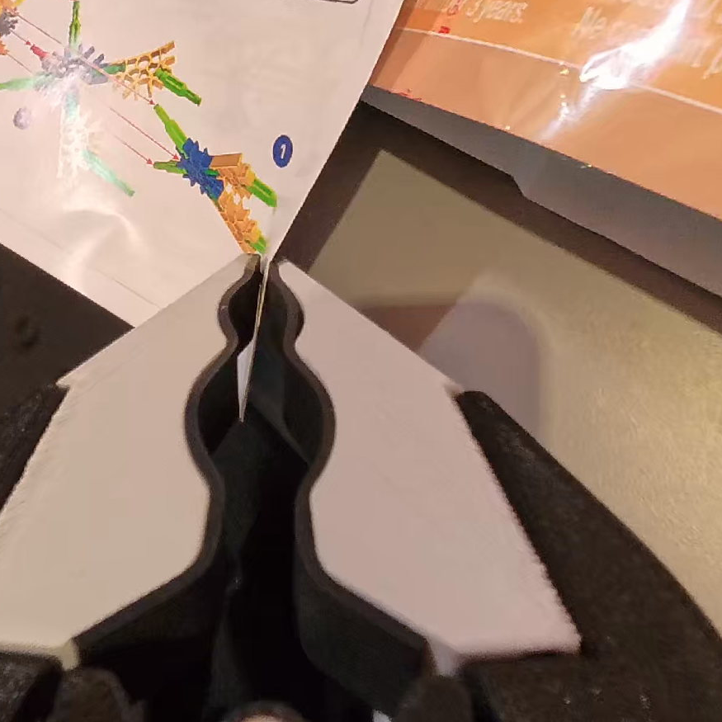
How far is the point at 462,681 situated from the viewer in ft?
0.208

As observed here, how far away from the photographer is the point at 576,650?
68mm

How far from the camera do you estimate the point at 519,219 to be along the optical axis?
0.495 ft

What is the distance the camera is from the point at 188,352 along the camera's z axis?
0.327 ft

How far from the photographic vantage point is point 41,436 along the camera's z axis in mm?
82

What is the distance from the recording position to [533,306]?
14.9 centimetres

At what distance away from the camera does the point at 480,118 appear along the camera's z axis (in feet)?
0.361

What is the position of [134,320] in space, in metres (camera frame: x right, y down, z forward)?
(-0.059, -0.011, 0.161)

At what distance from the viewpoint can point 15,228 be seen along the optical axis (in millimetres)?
174

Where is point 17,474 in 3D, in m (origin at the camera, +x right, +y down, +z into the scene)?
(-0.042, 0.014, 0.076)

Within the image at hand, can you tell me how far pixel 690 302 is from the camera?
14.0cm
